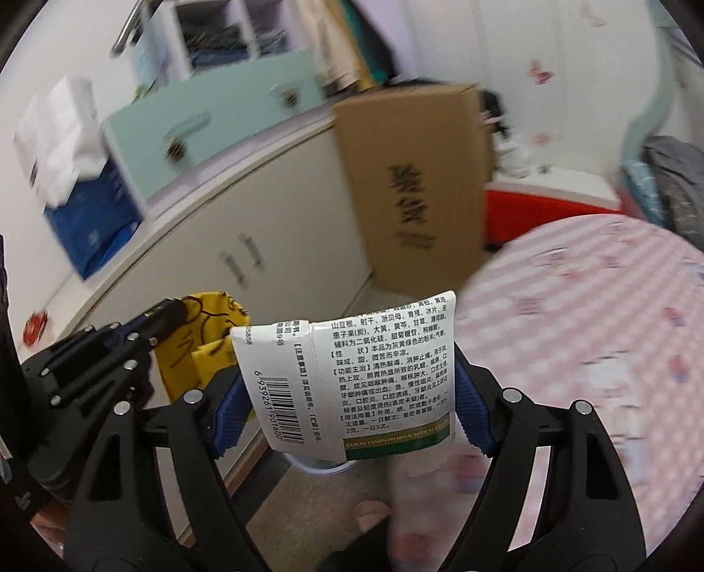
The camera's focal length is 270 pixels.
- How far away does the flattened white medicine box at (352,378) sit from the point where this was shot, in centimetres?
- 8.0 centimetres
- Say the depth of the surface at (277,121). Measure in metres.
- 0.745 metres
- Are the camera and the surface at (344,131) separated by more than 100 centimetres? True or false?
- false
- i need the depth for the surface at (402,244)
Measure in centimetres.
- 102.5 centimetres
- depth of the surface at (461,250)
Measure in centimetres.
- 91.2 centimetres
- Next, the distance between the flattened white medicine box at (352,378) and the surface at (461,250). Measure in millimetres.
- 923 millimetres
